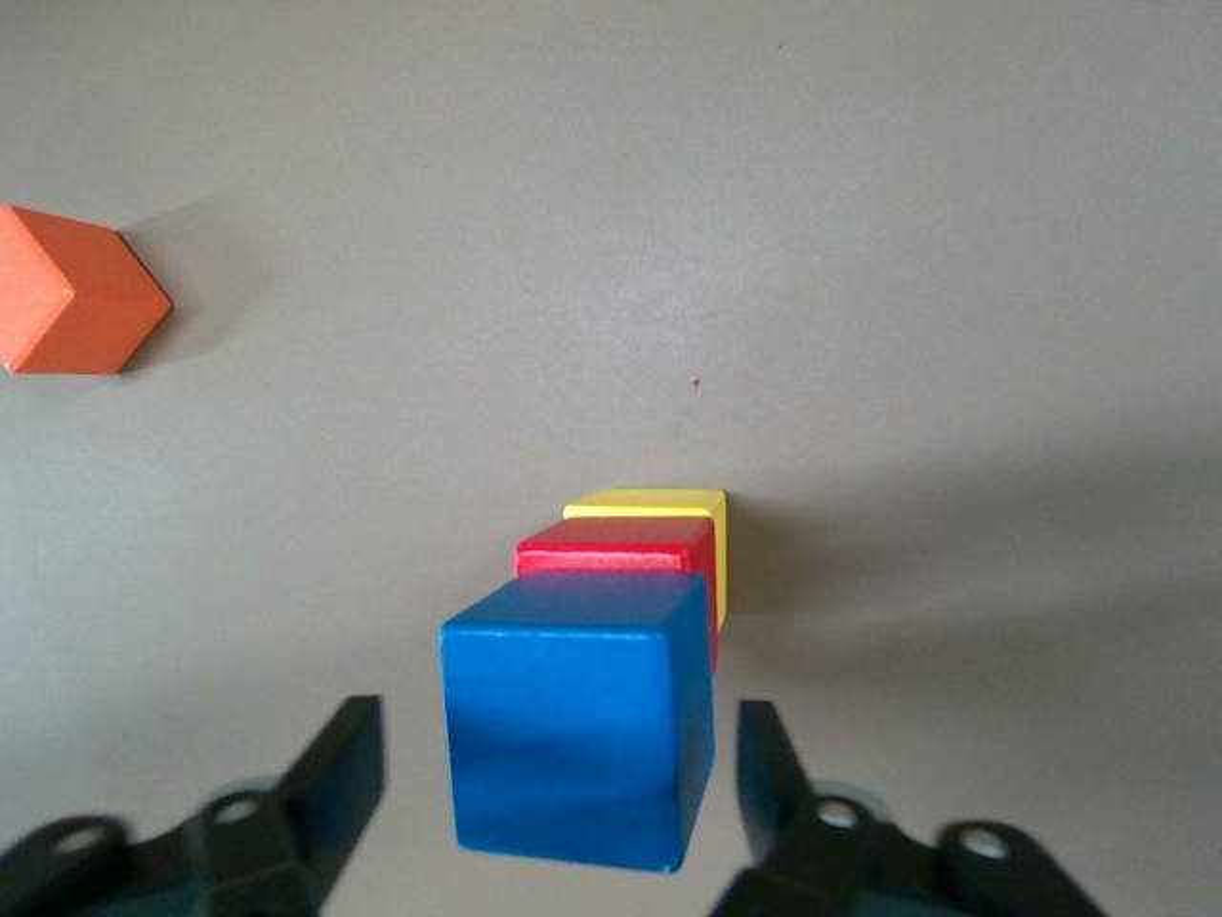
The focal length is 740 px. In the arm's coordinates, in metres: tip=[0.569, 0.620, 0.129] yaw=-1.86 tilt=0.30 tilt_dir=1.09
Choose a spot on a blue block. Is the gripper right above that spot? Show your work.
Blue block: at (575, 673)
Going straight down, the gripper lands at: (567, 730)
Error right in the image ≈ 0.009 m
Error up in the image ≈ 0.020 m
Image right, in the arm's axes = (cos(yaw), sin(yaw)) = (cos(-1.86), sin(-1.86)) = (-0.285, -0.958)
Image up, in the arm's axes = (-sin(yaw), cos(yaw)) = (0.958, -0.285)
Move = error right * image right + error up * image up = 0.009 * (-0.285, -0.958) + 0.020 * (0.958, -0.285) = (0.017, -0.014) m
New position = tip + move = (0.569, 0.620) + (0.017, -0.014) = (0.586, 0.606) m
Length of the move = sqrt(0.017^2 + (-0.014)^2) = 0.022 m
Lined up (within 0.02 m)? 0.022 >= 0.02, so no
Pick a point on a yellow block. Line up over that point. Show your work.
Yellow block: at (634, 501)
Going straight down, the gripper lands at: (567, 730)
Error right in the image ≈ -0.012 m, after correcting for the viewing angle (in raw pixels, the point is right of the landing spot)
Error up in the image ≈ 0.039 m
Image right, in the arm's axes = (cos(yaw), sin(yaw)) = (cos(-1.86), sin(-1.86)) = (-0.285, -0.958)
Image up, in the arm's axes = (-sin(yaw), cos(yaw)) = (0.958, -0.285)
Move = error right * image right + error up * image up = -0.012 * (-0.285, -0.958) + 0.039 * (0.958, -0.285) = (0.041, 0.000) m
New position = tip + move = (0.569, 0.620) + (0.041, 0.000) = (0.610, 0.620) m
Length of the move = sqrt(0.041^2 + 0.000^2) = 0.041 m
Already lined up (within 0.02 m)? 0.041 >= 0.02, so no
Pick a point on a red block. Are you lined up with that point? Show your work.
Red block: at (587, 543)
Going straight down, the gripper lands at: (567, 730)
Error right in the image ≈ -0.006 m, after correcting for the viewing angle (in raw pixels, the point is right of the landing spot)
Error up in the image ≈ 0.036 m
Image right, in the arm's axes = (cos(yaw), sin(yaw)) = (cos(-1.86), sin(-1.86)) = (-0.285, -0.958)
Image up, in the arm's axes = (-sin(yaw), cos(yaw)) = (0.958, -0.285)
Move = error right * image right + error up * image up = -0.006 * (-0.285, -0.958) + 0.036 * (0.958, -0.285) = (0.036, -0.005) m
New position = tip + move = (0.569, 0.620) + (0.036, -0.005) = (0.605, 0.615) m
Length of the move = sqrt(0.036^2 + (-0.005)^2) = 0.036 m
Lined up (within 0.02 m)? 0.036 >= 0.02, so no
